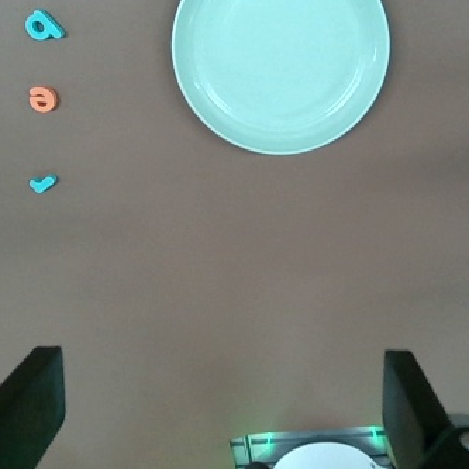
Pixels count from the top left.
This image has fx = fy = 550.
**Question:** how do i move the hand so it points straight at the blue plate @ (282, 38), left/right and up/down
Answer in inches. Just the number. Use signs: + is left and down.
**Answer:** (-1.2, -5.4)

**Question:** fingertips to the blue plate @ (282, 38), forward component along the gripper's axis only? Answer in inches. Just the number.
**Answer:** 14.5

